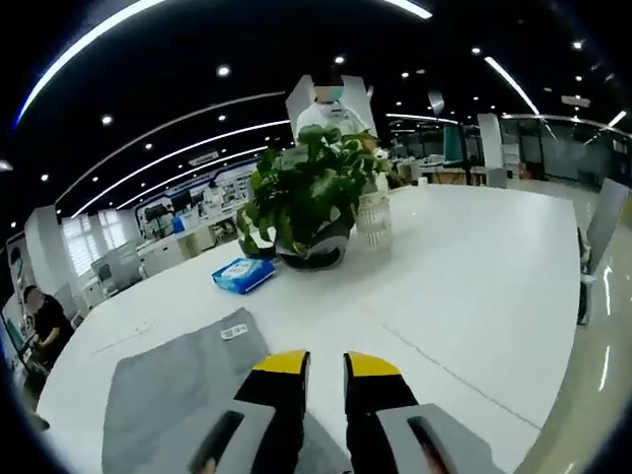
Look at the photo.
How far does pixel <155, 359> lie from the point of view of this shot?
approximately 276 millimeters

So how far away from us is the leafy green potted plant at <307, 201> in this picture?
approximately 392 millimeters

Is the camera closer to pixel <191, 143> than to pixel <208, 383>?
no

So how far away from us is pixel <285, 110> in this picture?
approximately 4523 millimeters

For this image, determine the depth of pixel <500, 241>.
approximately 373 millimeters

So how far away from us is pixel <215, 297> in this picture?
approximately 483 millimeters

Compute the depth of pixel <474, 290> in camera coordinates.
approximately 267 millimeters

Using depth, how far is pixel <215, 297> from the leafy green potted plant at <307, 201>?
approximately 334 millimeters

